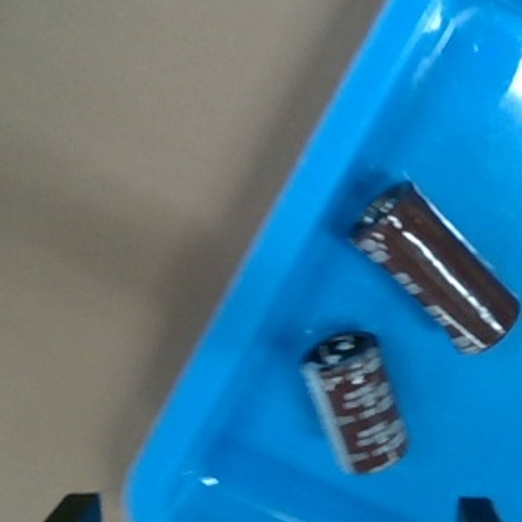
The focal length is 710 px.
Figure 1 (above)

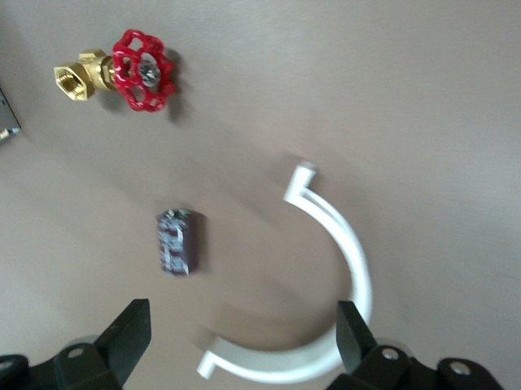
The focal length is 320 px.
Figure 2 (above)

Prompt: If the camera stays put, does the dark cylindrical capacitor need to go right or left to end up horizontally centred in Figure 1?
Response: left

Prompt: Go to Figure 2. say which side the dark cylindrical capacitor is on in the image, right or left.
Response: left

